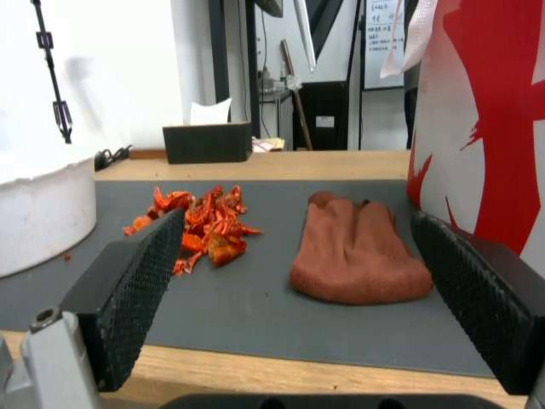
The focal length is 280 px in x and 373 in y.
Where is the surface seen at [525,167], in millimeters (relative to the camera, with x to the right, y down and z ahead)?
(200, -23, 217)

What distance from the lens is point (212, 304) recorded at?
0.288 meters

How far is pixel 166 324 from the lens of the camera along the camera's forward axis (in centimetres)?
26.6

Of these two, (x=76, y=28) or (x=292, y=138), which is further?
(x=292, y=138)

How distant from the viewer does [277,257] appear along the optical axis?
1.167ft

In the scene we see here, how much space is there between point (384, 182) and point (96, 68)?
2.944ft

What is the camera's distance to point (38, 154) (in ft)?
1.634

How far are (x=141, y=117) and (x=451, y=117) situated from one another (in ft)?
2.839

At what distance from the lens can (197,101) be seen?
3.122ft

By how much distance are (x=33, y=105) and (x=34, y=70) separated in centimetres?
9.1

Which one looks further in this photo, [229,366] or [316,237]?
[316,237]

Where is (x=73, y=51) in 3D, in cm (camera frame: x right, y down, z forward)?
(-63.3, -36.7, 87.4)

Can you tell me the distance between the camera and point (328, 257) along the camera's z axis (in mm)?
313

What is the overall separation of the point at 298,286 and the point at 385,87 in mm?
2513

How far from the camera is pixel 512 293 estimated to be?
0.073 meters

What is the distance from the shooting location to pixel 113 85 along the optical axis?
88.2cm

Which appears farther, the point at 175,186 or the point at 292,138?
the point at 292,138

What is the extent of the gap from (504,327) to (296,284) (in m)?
0.222

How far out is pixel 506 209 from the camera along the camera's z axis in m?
0.237

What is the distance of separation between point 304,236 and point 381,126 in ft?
8.221

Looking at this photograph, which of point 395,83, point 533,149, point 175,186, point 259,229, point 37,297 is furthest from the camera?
point 395,83

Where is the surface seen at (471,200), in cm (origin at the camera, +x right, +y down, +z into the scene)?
(20.2, -0.4, 27.9)

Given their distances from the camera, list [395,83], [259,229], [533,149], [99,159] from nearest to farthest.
[533,149] → [259,229] → [99,159] → [395,83]
